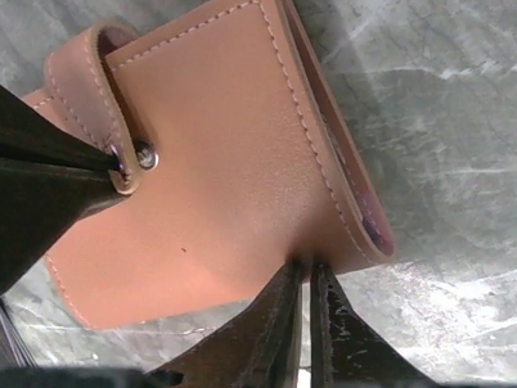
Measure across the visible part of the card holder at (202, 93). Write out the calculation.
True size ≈ 7.3 cm
Opposite edges: (155, 30), (234, 299)
Size in pixels = √((234 − 155)² + (299 − 30)²) = 280 px
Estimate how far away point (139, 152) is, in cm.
14.4
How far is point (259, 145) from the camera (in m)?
0.133
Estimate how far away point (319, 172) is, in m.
0.131
